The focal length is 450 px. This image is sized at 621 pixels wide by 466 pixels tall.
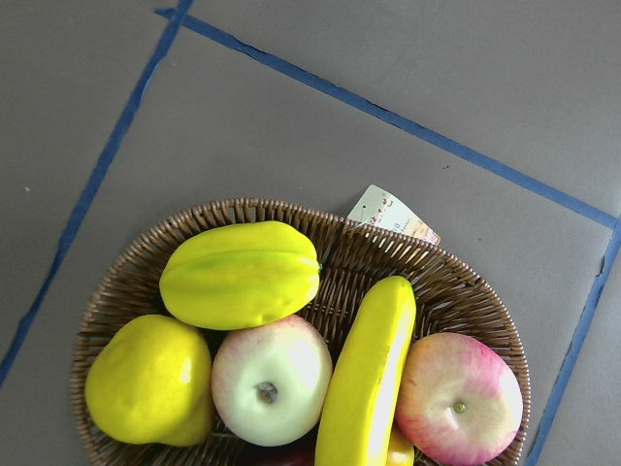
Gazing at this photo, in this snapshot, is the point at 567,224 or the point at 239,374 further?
the point at 567,224

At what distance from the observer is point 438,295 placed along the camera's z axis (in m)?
0.335

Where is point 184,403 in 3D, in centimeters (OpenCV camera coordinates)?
(-7.6, 10.2, 26.8)

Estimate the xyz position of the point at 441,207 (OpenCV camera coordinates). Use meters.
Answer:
(0.105, -0.020, 0.362)

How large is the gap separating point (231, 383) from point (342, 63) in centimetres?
25.4

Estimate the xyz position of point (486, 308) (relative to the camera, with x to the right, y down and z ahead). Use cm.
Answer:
(12.6, 5.5, 32.3)

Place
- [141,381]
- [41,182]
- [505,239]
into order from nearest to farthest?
[141,381]
[41,182]
[505,239]

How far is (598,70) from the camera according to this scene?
0.380 meters

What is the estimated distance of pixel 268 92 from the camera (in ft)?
1.158

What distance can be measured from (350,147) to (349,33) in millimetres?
92

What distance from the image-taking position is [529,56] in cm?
37.5

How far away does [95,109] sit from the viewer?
34.1 cm

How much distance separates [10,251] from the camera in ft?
1.087

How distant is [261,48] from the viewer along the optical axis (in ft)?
1.161

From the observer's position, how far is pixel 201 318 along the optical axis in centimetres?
27.6

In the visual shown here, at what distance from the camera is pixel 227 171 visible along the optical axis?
348 mm

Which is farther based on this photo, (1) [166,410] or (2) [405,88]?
(2) [405,88]

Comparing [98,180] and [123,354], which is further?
[98,180]

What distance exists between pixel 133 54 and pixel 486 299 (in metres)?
0.321

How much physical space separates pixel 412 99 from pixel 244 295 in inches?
8.30

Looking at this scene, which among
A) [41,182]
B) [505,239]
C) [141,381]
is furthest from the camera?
[505,239]

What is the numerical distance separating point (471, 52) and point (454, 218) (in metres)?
0.138

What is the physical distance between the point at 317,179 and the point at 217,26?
0.143 metres
